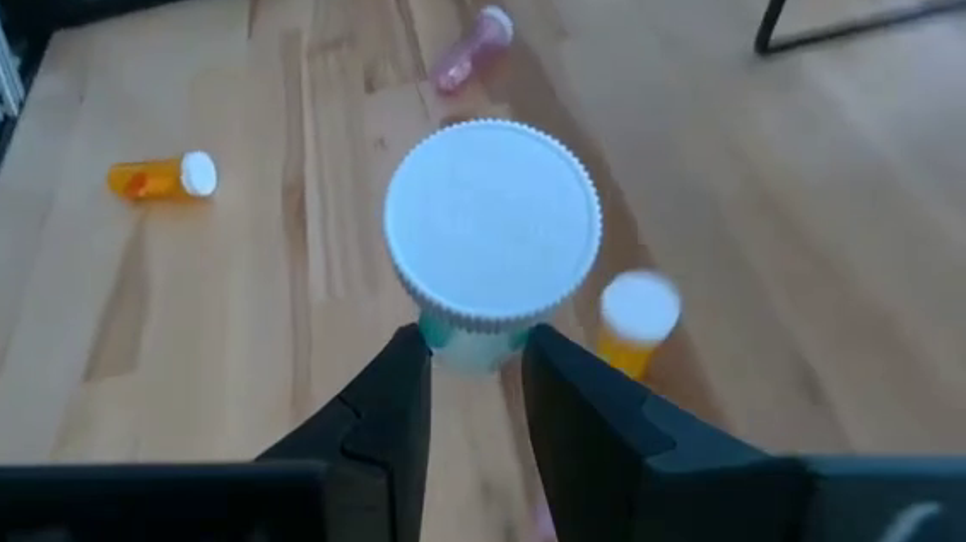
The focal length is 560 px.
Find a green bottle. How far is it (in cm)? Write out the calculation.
Location: (491, 243)
Opposite edges: (402, 161), (558, 304)
Apparent size = √((558 − 402)² + (304 − 161)²) = 212 px
Actual size ≈ 2.7 cm
Distance from the camera = focal length × actual size ÷ apparent size = 560 × 2.7 ÷ 212 = 7.1 cm
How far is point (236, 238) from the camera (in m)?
0.321
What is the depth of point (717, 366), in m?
0.239
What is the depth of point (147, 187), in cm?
34.4
